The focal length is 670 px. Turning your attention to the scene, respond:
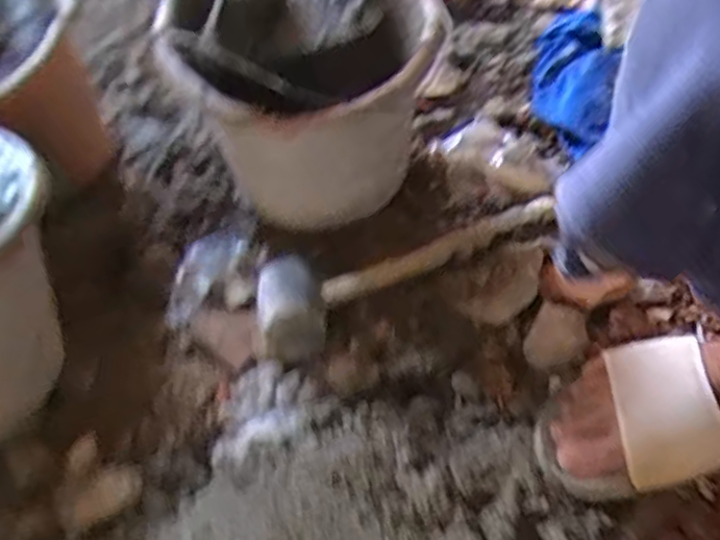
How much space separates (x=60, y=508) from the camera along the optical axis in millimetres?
575

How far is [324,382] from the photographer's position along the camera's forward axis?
605 mm

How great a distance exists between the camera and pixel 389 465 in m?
0.50

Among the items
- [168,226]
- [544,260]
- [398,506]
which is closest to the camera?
[398,506]

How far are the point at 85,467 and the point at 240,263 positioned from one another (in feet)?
0.78

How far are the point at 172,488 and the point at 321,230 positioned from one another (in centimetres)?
28.0

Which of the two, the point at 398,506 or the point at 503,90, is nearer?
the point at 398,506

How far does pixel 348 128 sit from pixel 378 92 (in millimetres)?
49

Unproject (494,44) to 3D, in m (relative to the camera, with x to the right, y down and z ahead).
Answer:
(0.187, -0.313, 0.919)

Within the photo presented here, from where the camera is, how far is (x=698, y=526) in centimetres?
49.1

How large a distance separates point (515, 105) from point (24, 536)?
0.68 meters

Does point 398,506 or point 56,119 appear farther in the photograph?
point 56,119

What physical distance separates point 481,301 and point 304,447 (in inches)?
8.25

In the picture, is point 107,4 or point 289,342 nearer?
point 289,342

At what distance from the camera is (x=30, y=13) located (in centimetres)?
76.0

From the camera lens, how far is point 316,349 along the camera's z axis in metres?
0.61

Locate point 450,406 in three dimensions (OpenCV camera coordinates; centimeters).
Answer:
(8.1, 12.1, 58.9)

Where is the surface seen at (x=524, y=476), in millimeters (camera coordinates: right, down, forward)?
(129, 163, 519)

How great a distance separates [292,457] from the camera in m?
0.52

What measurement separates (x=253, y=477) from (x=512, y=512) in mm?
196

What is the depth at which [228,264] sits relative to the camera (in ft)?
2.28

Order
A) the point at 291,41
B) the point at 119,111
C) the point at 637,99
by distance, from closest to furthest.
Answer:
the point at 637,99, the point at 291,41, the point at 119,111

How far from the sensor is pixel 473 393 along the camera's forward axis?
0.60 metres
